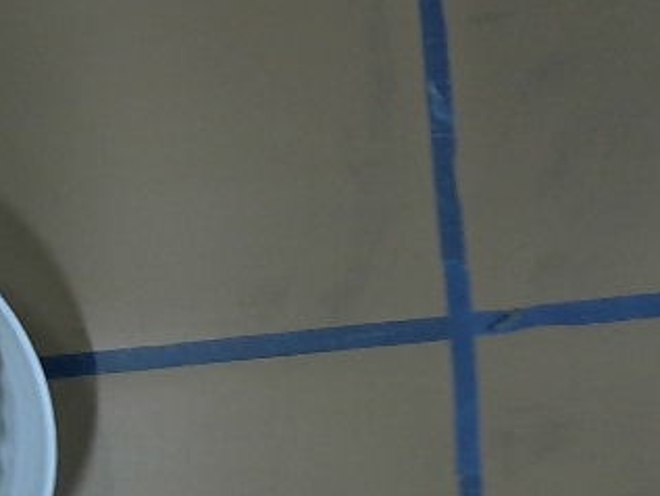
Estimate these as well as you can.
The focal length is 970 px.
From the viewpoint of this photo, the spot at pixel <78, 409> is 15.6 inches away.
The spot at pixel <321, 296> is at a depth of 15.6 inches.
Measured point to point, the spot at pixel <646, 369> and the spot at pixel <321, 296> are 5.2 inches apart.
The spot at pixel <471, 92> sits 15.4 inches from the camera.
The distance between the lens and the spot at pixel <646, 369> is 16.1 inches.
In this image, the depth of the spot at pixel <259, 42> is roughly 15.0 inches.
